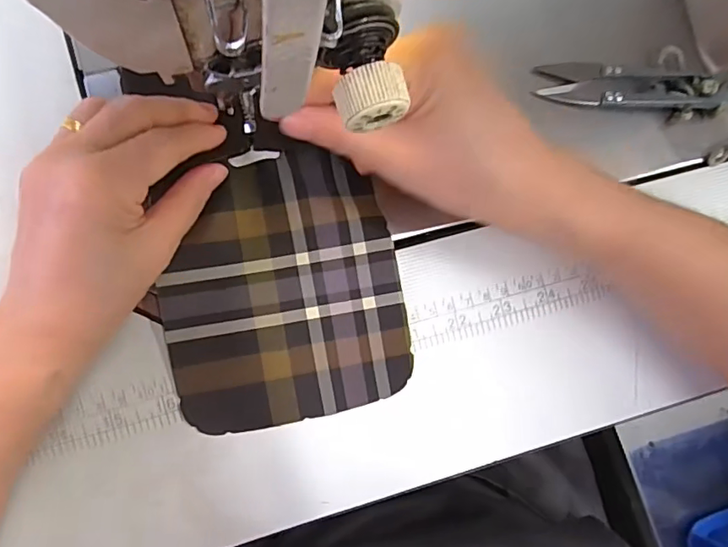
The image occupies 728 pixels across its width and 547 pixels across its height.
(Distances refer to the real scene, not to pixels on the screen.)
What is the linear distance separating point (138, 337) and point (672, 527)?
571 millimetres

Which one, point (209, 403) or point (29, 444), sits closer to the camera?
point (29, 444)

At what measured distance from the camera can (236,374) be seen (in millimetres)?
254

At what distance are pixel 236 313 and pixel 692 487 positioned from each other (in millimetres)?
547

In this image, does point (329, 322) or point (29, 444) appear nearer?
point (29, 444)

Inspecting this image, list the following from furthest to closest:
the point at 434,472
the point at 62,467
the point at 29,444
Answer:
the point at 434,472
the point at 62,467
the point at 29,444

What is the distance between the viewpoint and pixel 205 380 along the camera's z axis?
25.0 cm

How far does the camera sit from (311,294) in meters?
0.26

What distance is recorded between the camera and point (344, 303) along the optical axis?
264 millimetres

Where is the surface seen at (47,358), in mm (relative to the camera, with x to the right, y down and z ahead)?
(-127, 34, 202)

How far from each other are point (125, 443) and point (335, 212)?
0.495 feet

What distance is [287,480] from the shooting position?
0.25 metres

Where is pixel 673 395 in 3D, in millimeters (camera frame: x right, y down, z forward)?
(162, 65, 285)

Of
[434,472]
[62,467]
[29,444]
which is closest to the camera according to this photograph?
[29,444]

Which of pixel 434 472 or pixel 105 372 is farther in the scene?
pixel 434 472

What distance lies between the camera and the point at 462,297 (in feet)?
0.91

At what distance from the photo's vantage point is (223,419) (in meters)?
0.25

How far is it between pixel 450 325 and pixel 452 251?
0.04m

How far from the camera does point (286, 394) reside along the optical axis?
257 mm

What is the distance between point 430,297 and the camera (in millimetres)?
274

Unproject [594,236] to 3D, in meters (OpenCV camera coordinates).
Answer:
(0.095, -0.015, 0.227)

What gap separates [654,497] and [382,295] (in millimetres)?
465

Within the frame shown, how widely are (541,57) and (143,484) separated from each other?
0.30m
